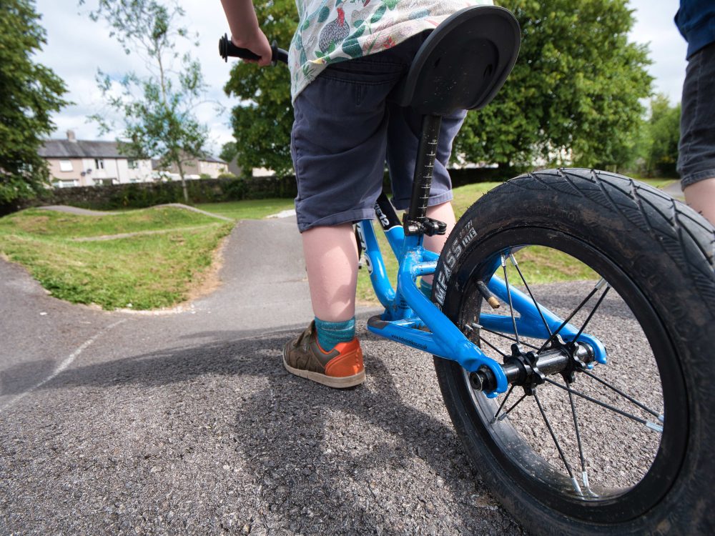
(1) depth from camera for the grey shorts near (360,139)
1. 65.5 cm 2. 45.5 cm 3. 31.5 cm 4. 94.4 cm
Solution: 1
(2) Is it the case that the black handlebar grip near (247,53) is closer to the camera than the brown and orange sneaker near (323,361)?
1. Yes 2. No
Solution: 2
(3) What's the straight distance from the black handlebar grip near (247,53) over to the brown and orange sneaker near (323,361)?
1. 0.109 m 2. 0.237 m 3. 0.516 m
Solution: 3
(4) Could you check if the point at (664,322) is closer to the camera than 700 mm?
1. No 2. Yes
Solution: 2
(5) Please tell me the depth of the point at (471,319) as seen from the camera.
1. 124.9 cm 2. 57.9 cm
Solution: 2
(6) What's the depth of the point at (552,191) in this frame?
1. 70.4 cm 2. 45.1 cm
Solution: 2
